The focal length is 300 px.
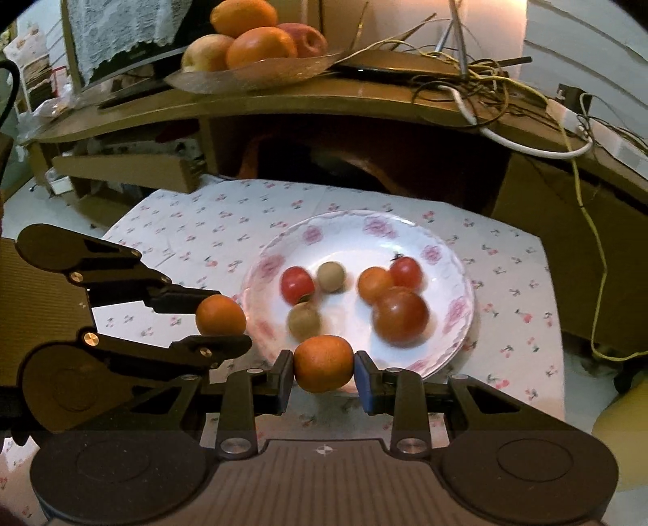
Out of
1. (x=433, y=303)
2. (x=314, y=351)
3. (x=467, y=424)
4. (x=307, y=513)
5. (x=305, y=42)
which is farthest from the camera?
(x=305, y=42)

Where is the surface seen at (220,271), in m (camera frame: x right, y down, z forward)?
(-0.105, -0.013, 0.285)

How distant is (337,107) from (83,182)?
89.0cm

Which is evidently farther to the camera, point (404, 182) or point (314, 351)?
point (404, 182)

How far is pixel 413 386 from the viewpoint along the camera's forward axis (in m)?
0.09

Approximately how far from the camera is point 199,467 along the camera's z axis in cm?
4.5

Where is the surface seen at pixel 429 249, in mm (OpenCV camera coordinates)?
(90, -32, 253)

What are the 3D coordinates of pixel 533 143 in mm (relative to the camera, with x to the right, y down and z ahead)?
(213, -147, 231)

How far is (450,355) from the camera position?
17.7 centimetres

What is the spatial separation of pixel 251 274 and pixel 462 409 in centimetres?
19.9

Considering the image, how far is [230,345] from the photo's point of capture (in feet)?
0.52

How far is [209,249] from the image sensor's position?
1.004 ft

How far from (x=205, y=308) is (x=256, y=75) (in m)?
0.26

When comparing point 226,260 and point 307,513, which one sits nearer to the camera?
point 307,513

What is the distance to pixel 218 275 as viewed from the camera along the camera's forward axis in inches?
11.06

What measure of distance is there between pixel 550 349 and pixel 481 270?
10.2 centimetres

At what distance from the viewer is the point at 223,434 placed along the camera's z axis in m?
0.06

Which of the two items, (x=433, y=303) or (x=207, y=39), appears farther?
(x=207, y=39)

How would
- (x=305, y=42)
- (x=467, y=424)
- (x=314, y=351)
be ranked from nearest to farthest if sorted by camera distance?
(x=467, y=424), (x=314, y=351), (x=305, y=42)

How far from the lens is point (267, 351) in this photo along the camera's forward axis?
0.629ft

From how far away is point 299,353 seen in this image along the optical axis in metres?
0.14

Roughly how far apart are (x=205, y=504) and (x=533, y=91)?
0.41m

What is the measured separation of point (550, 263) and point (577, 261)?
0.132ft
